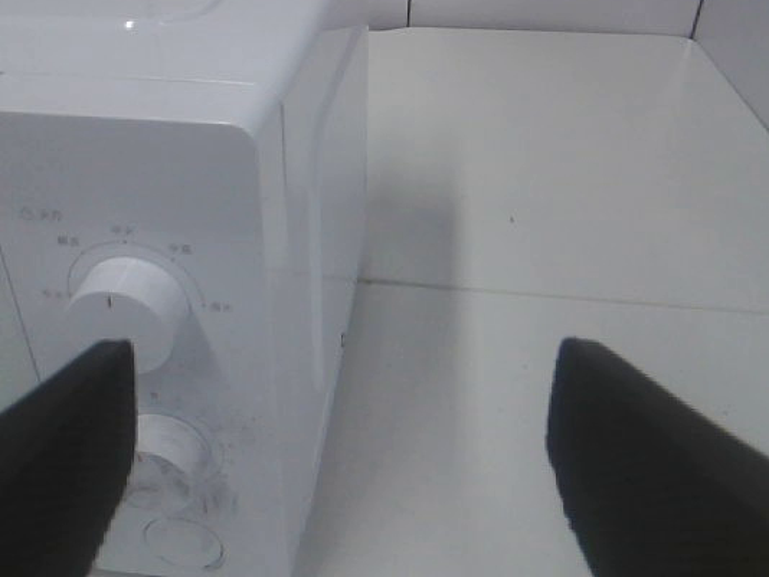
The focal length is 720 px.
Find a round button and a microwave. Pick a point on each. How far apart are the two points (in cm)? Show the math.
Round button: at (126, 300), depth ≈ 23.0 cm
Microwave: at (126, 101), depth ≈ 22.5 cm
Difference across the image ≈ 6.3 cm
Depth difference = 23.0 - 22.5 = 0.5 cm
Total distance = sqrt(difference across the image^2 + depth difference^2) = sqrt(6.3^2 + 0.5^2) = 6.3 cm
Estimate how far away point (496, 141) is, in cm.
74.8
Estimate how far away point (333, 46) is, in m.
0.342
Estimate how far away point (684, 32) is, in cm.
97.8
